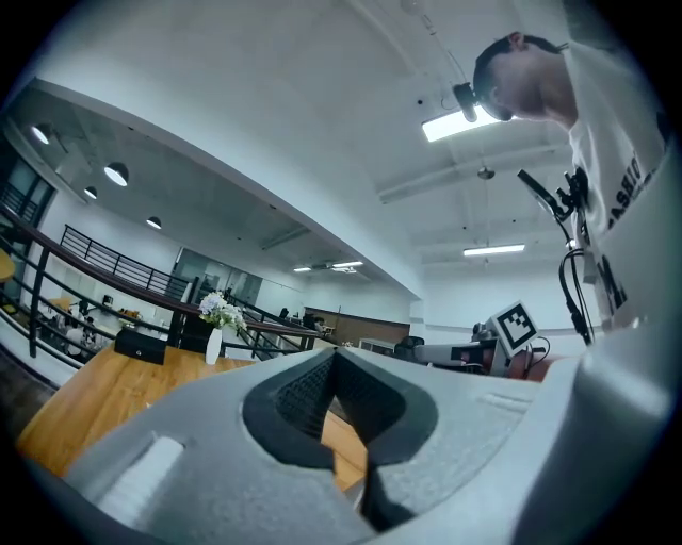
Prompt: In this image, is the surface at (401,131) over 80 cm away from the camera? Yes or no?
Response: yes

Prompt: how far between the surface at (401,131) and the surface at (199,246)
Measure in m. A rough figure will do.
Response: 6.79 m

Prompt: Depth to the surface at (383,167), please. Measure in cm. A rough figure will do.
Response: 240 cm

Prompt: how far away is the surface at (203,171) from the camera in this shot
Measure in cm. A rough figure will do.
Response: 287 cm

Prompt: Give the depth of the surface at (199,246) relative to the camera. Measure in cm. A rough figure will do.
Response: 484 cm

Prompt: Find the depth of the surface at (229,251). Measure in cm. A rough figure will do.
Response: 559 cm

